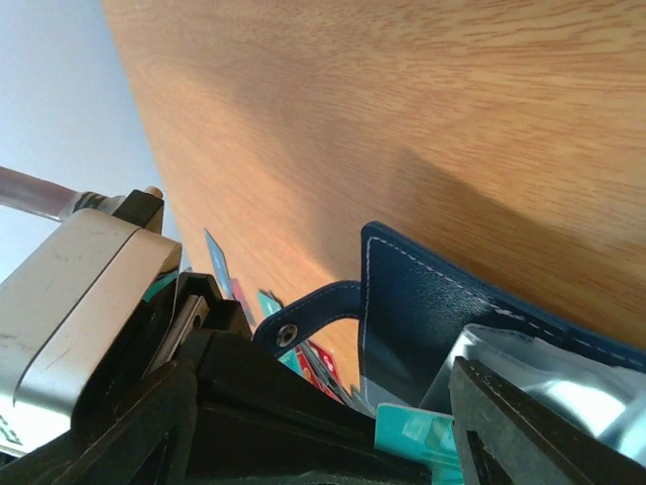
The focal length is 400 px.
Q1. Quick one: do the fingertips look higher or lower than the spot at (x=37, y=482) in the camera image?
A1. higher

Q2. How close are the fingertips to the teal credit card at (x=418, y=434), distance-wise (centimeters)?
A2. 3.6 centimeters

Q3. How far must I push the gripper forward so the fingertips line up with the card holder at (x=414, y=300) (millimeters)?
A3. 24 millimeters

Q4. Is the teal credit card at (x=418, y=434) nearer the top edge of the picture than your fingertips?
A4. no

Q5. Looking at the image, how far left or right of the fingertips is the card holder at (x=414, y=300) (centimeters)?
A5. 2.6 centimeters right

